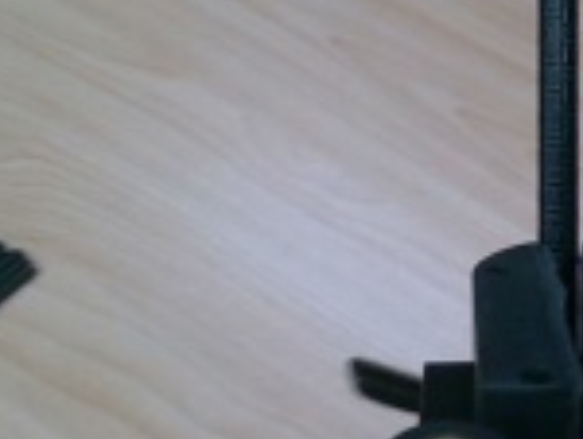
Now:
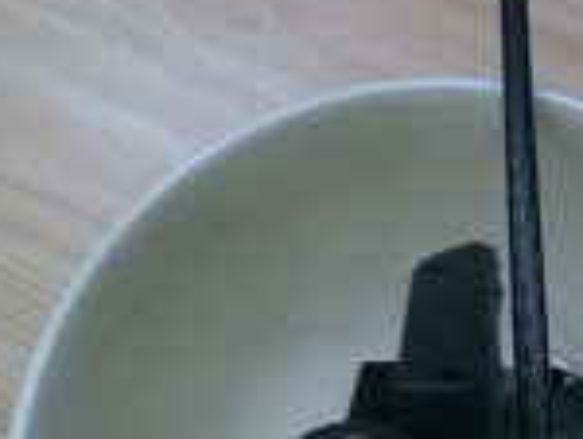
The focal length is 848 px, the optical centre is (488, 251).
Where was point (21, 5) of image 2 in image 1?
[437, 143]
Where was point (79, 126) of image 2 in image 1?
[478, 225]
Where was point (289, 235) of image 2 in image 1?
out of view
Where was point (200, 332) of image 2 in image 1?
out of view
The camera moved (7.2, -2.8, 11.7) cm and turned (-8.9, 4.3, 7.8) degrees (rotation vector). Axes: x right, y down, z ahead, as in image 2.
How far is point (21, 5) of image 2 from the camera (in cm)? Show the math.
In image 1: (437, 143)
Lens distortion: small
With the camera's turn undone = (437, 143) rotated by (8.9, -4.3, -7.8) degrees = (346, 17)
Shift in x = 346 − 21 = 325 px
Pixels from centre = 346 − 488 = -142 px
Depth = (focal length × move right − pixels from centre × move ahead) / shift = (848 × 7.2 − (-142) × 11.7) / 325 = (6105.6 − (-1661.4)) / 325 = 7767 / 325 = 23.9 cm
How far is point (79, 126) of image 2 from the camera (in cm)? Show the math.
In image 1: (478, 225)
Lens distortion: small
With the camera's turn undone = (478, 225) rotated by (8.9, -4.3, -7.8) degrees = (401, 97)
Shift in x = 401 − 79 = 322 px
Pixels from centre = 401 − 488 = -87 px
Depth = (focal length × move right − pixels from centre × move ahead) / shift = (848 × 7.2 − (-87) × 11.7) / 322 = (6105.6 − (-1017.9)) / 322 = 7123.5 / 322 = 22.1 cm
